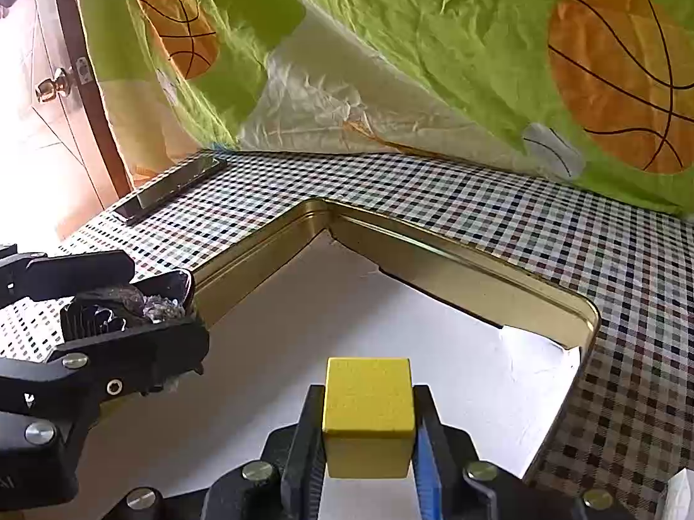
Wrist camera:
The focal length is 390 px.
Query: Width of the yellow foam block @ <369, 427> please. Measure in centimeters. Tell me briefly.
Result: The yellow foam block @ <369, 427> measures 2.4 centimetres across.
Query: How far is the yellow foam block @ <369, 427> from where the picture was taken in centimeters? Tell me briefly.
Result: The yellow foam block @ <369, 427> has a depth from the camera of 9.7 centimetres.
